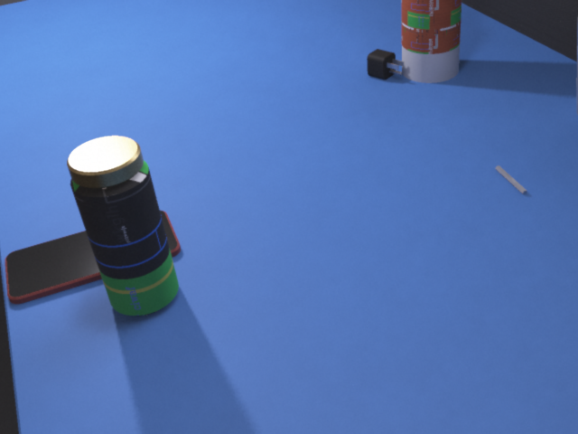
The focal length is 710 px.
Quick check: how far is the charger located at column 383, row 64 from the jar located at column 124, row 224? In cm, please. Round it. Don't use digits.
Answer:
Forty-nine centimetres.
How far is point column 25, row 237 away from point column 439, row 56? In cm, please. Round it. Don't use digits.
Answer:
Fifty-four centimetres.
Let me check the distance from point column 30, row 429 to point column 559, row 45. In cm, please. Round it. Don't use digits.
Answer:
Eighty centimetres.
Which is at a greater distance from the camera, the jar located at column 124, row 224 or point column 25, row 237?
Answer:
Point column 25, row 237.
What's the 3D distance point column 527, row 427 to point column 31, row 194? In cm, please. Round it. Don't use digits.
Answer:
Fifty-seven centimetres.
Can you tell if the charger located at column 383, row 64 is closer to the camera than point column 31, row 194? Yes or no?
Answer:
No.
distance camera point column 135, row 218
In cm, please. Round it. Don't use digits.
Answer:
Fifty-five centimetres.
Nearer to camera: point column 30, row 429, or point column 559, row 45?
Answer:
Point column 30, row 429.
